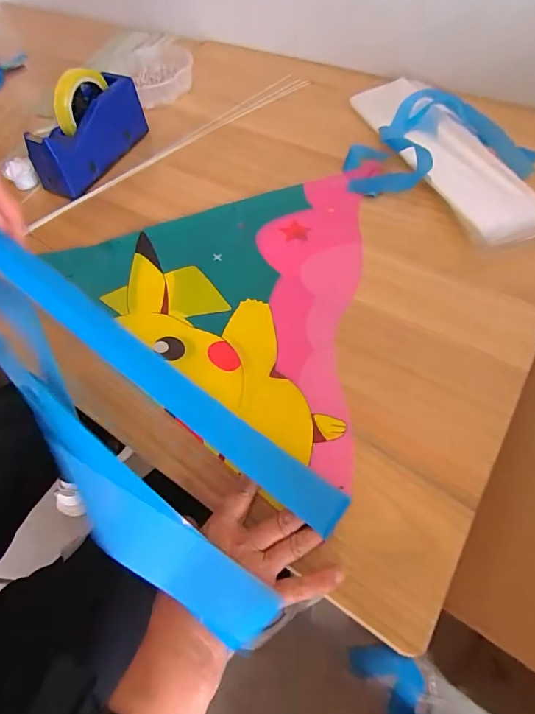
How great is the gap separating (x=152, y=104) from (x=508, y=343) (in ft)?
2.359

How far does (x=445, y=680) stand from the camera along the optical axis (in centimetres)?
76.4

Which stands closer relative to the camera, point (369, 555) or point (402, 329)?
point (369, 555)

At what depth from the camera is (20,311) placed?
37.9 centimetres

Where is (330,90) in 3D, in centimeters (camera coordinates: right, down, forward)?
(12.0, -51.1, 76.7)

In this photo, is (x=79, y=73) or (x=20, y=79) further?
(x=20, y=79)

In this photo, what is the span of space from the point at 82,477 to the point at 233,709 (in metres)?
0.656

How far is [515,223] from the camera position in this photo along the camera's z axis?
1.762 feet

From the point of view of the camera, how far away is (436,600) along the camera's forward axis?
352 millimetres

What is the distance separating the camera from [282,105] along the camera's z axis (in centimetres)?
73.3

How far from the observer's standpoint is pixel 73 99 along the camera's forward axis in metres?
0.588

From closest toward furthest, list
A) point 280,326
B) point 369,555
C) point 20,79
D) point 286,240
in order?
point 369,555, point 280,326, point 286,240, point 20,79

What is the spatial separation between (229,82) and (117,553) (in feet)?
2.703

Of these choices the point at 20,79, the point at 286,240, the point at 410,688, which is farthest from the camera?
the point at 20,79

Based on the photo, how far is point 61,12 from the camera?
1064 millimetres

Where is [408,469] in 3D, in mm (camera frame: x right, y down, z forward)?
(128, 101, 405)

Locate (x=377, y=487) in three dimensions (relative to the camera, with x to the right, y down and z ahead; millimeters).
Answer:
(97, 115, 396)

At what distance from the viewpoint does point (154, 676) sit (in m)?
0.276

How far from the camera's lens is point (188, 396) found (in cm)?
38.2

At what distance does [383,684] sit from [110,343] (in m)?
0.735

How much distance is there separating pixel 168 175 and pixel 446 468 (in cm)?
56.3

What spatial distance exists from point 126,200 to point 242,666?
0.820m

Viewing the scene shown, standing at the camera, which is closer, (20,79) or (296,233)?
(296,233)
